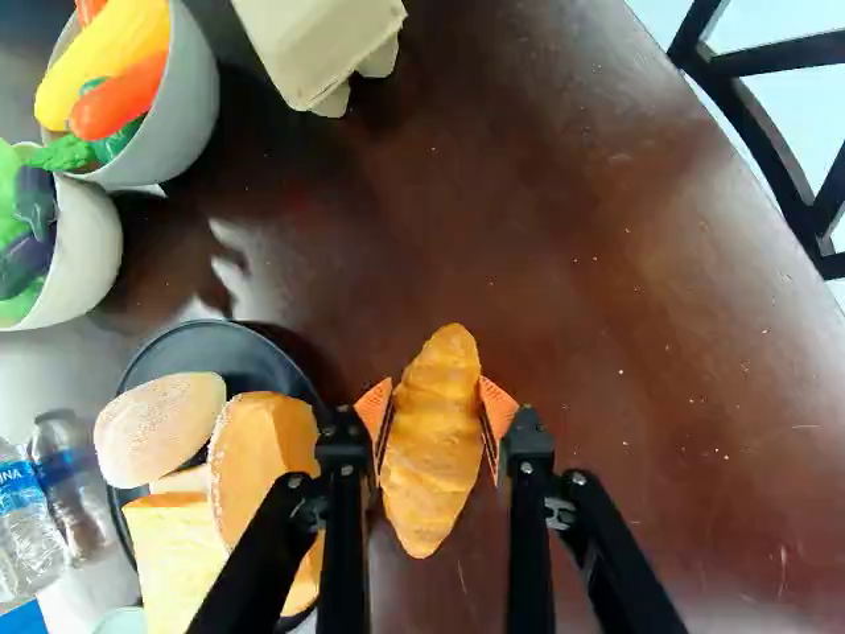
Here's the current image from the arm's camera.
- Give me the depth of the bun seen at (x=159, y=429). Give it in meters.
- 0.218 m.
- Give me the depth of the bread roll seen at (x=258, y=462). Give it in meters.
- 0.188 m.
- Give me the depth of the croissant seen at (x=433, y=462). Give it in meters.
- 0.170 m.
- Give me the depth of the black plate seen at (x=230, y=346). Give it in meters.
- 0.254 m.
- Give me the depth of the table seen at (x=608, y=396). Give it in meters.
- 0.186 m.
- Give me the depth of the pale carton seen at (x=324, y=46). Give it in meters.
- 0.187 m.
